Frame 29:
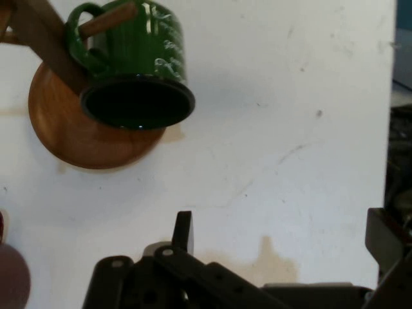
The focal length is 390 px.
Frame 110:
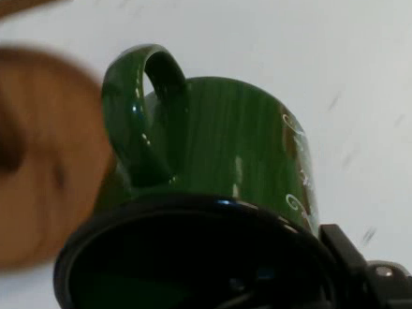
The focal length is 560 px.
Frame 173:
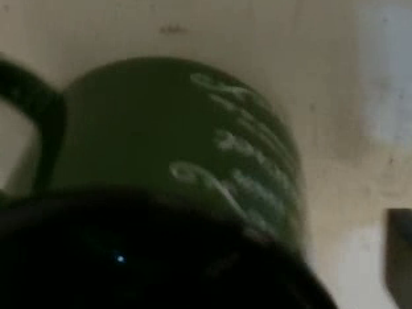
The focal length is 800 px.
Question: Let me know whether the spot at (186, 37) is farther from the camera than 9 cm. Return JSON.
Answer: {"result": true}

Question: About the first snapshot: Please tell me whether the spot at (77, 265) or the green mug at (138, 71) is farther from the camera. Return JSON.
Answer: {"result": "spot at (77, 265)"}

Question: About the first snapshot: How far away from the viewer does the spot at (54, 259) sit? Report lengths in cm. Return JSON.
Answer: {"result_cm": 38.6}

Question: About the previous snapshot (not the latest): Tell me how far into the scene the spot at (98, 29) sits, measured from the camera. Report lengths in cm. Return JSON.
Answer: {"result_cm": 40.4}

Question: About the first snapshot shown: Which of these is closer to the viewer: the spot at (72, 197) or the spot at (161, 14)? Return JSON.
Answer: {"result": "spot at (161, 14)"}

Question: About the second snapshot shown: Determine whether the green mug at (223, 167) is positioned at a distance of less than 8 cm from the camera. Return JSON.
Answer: {"result": false}

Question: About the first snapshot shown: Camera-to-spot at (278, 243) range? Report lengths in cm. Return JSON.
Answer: {"result_cm": 38.0}

